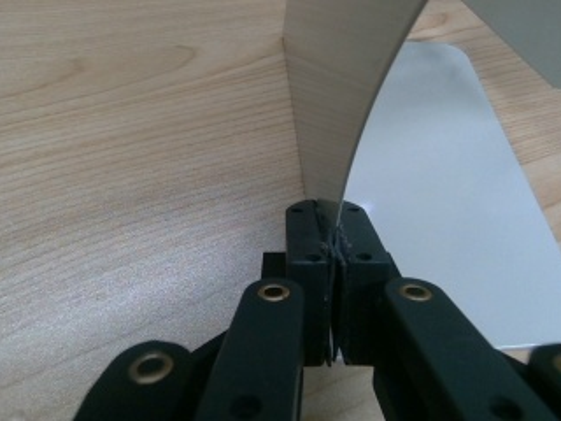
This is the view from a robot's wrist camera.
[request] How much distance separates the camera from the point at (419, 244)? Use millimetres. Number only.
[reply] 121
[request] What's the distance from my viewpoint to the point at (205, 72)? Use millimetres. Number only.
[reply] 149
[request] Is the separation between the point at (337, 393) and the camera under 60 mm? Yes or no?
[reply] no
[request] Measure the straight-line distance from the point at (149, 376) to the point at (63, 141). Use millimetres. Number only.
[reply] 97
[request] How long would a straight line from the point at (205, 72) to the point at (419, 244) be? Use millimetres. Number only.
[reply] 102
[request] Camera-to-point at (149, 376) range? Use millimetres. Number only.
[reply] 55
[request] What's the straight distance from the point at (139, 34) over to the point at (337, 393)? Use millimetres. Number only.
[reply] 151
